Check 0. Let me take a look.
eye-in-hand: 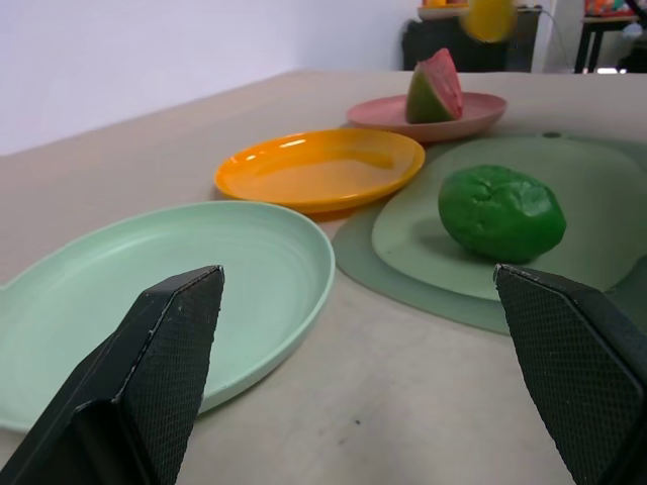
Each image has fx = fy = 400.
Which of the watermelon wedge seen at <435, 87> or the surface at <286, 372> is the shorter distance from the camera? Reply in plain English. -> The surface at <286, 372>, it seems.
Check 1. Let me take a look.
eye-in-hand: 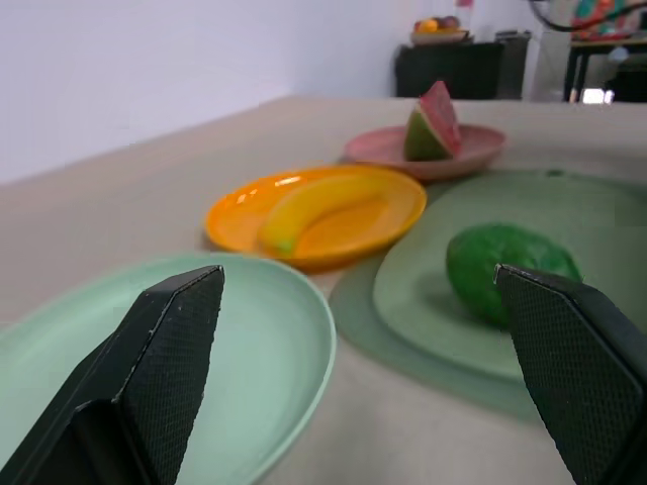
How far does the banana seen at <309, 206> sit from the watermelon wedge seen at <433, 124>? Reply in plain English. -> Estimated: 6.2 in.
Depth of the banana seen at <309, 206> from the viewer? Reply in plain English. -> 14.9 in or so.
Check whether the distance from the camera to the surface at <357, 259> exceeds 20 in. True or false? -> False
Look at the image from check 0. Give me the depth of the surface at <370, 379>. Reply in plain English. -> It's 6.8 in away.
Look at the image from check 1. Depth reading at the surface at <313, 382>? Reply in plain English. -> Approximately 7.2 in.
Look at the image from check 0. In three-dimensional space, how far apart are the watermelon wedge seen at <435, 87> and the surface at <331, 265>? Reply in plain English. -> Somewhere around 11.8 in.
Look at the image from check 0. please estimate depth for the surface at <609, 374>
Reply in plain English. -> Maybe 2.4 in.
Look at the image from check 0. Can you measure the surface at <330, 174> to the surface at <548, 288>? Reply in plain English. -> Roughly 12.2 in.
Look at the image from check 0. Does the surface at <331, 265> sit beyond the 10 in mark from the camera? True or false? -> False
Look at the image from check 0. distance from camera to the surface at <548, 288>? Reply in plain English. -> Looks like 3.1 in.
